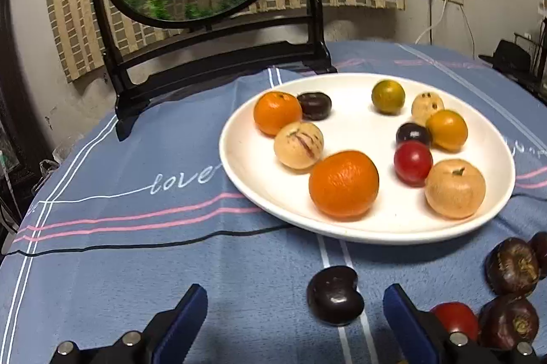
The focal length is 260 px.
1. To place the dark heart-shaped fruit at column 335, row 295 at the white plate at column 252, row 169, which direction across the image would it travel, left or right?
left
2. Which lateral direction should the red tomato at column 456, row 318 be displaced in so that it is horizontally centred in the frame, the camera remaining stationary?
left
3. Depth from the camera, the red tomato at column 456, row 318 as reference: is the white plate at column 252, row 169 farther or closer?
farther
